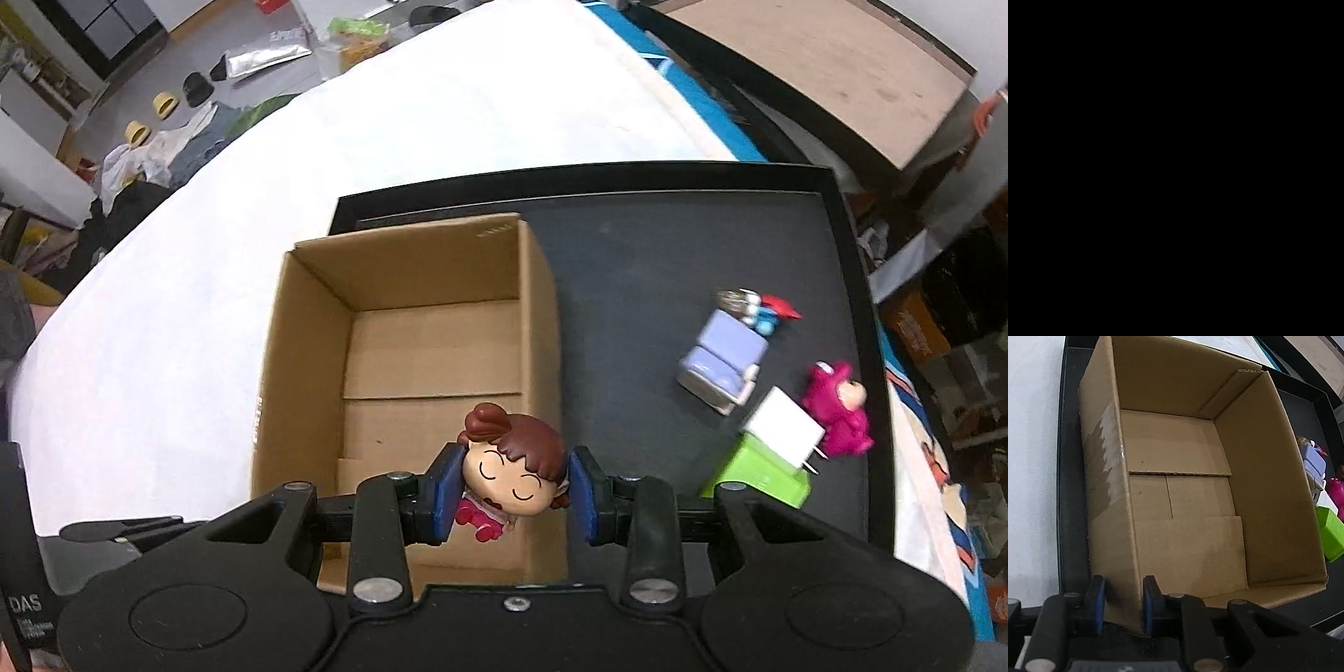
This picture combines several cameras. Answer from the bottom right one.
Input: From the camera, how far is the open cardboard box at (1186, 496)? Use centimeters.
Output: 26.2cm
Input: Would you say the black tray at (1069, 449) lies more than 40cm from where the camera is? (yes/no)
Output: no
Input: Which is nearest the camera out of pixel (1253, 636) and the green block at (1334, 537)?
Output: pixel (1253, 636)
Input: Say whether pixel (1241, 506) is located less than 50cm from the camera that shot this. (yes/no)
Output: yes
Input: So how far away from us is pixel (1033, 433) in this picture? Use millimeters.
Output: 232mm
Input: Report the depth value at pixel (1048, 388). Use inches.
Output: 9.9in
